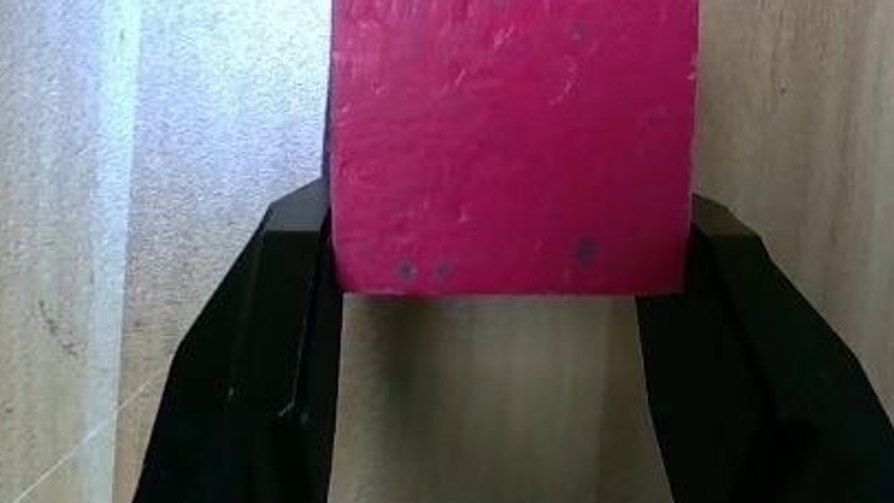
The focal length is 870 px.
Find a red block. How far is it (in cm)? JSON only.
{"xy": [515, 69], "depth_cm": 9.7}
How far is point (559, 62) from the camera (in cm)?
9.7
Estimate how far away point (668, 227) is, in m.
0.10
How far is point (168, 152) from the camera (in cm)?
14.8
